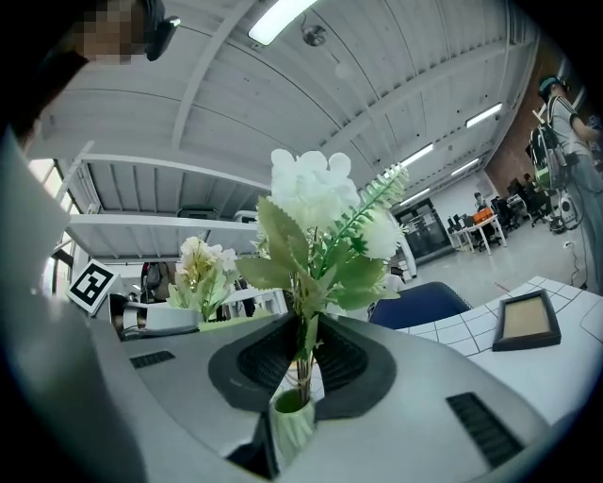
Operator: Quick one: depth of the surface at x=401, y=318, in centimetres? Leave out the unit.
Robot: 40.8
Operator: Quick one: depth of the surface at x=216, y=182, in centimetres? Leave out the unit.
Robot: 97.4
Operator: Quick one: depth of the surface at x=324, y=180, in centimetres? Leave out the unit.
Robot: 10.3
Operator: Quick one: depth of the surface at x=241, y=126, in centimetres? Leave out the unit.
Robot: 143.7
